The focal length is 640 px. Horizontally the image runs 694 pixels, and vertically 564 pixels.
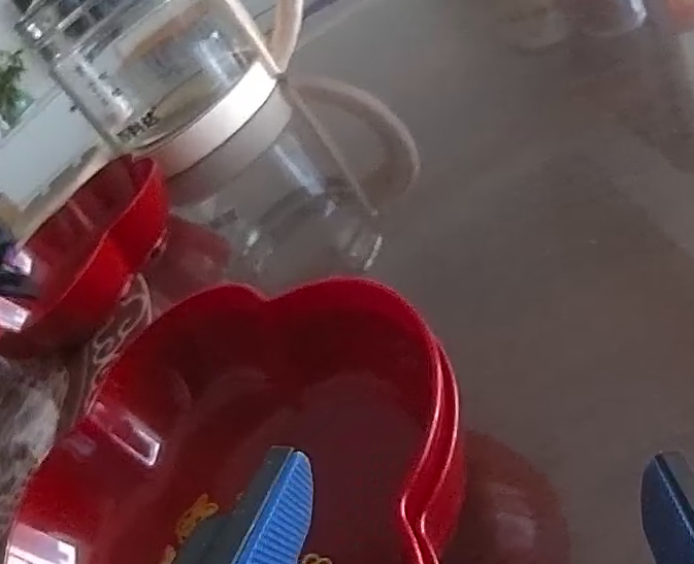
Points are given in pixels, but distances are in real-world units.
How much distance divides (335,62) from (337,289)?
331mm

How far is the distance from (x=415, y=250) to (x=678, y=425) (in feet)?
0.448

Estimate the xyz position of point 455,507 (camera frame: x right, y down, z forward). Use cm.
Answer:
(2.5, 5.5, 14.5)

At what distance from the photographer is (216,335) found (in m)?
0.226

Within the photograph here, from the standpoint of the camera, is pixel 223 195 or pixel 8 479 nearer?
pixel 8 479

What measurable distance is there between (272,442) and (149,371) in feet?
0.187

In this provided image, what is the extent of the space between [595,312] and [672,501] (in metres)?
0.110

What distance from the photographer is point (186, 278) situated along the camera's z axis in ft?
1.180

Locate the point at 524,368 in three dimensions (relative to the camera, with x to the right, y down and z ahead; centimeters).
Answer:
(5.5, 2.7, 19.2)

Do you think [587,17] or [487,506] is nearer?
[487,506]

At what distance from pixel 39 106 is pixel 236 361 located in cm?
304.8

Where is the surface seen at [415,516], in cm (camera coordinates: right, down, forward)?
(1.3, 4.8, 12.4)

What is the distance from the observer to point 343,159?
13.83 inches

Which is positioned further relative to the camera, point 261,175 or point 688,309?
point 261,175

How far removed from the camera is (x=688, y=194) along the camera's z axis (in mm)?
199

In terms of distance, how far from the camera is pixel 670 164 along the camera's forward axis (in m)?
0.213

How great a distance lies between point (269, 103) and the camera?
483 millimetres

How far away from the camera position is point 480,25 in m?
0.385

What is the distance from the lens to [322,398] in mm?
210

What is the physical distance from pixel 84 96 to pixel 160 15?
0.084 metres

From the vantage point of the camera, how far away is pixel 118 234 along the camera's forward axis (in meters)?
0.372

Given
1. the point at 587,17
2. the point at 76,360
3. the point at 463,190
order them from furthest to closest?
the point at 76,360 > the point at 587,17 > the point at 463,190

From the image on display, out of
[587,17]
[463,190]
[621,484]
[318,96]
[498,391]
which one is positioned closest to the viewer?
[621,484]
